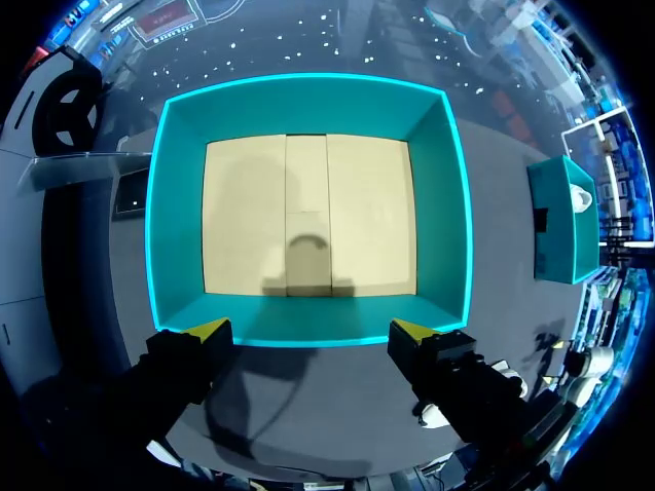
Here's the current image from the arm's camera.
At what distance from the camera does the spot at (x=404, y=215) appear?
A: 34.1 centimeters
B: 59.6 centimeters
A

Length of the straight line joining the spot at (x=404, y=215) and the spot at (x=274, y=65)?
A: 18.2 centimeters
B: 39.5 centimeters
B

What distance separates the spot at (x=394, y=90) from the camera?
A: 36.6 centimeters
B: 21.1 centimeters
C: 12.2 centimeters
B

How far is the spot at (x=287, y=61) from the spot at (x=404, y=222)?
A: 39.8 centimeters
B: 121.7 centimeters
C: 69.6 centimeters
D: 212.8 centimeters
A

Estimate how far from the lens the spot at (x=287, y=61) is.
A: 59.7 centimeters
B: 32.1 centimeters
B

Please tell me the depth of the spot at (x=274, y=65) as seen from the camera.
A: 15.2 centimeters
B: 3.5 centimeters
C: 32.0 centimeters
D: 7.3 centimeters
C

